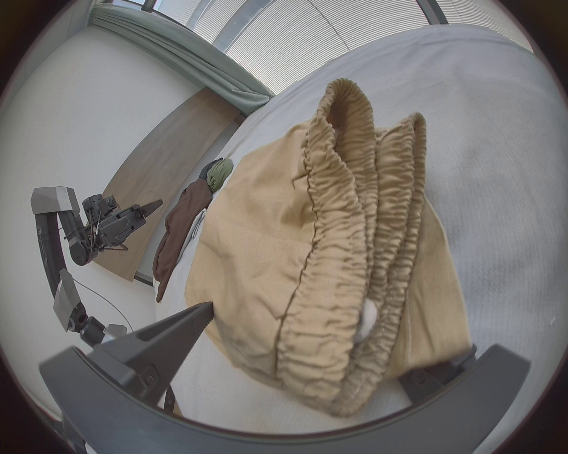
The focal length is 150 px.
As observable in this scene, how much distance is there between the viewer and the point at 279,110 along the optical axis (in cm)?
43.9

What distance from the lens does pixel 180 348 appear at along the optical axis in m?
0.052

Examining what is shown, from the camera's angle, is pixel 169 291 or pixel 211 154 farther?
pixel 211 154

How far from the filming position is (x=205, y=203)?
40.8 centimetres

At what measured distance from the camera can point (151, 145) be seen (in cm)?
70.1

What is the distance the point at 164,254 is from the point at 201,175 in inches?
11.93

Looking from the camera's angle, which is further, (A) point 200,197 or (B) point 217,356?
(A) point 200,197

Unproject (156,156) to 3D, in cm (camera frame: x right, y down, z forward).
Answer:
(-78.4, -43.8, 72.9)

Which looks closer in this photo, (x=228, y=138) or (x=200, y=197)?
(x=200, y=197)

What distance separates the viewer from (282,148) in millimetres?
137

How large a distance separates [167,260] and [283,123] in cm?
48.3

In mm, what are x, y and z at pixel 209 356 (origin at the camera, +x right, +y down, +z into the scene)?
(-76, 131, 118)

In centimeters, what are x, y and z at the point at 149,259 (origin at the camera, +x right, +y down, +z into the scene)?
(-77.0, 18.1, 69.5)

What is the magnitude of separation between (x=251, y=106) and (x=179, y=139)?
0.594 m

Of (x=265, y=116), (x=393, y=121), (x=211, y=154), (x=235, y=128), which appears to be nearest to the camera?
(x=393, y=121)

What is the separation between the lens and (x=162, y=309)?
0.990 ft

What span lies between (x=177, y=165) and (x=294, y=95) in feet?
2.655

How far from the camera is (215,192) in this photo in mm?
439

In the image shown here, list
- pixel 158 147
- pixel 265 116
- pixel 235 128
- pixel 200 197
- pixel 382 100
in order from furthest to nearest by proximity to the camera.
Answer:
pixel 235 128
pixel 158 147
pixel 265 116
pixel 200 197
pixel 382 100

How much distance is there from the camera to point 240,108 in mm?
1049

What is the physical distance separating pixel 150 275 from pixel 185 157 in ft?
2.541

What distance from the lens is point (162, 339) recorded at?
0.042m

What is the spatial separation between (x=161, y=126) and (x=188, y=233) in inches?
37.42
